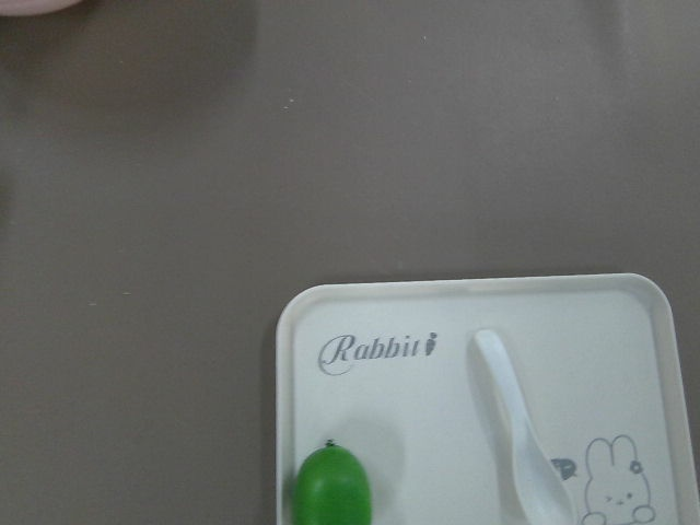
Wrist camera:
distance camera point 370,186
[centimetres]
32
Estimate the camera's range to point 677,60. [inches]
15
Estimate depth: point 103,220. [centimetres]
30
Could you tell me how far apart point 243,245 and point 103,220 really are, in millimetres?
81
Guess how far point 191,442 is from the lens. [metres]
0.29
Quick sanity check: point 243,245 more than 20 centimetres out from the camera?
Yes
